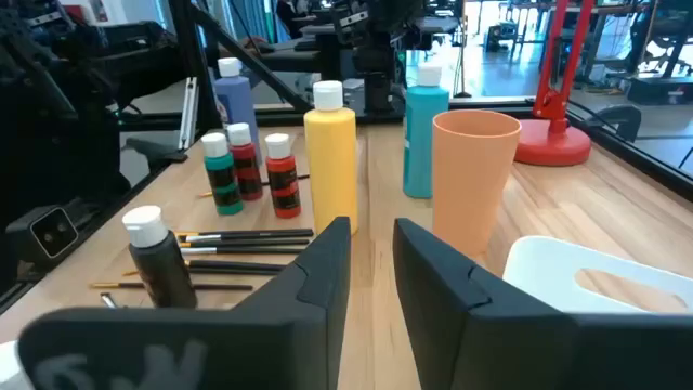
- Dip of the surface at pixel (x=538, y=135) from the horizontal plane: 1°
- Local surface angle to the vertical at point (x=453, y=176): 7°
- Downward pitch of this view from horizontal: 30°
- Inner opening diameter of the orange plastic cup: 7.0 cm
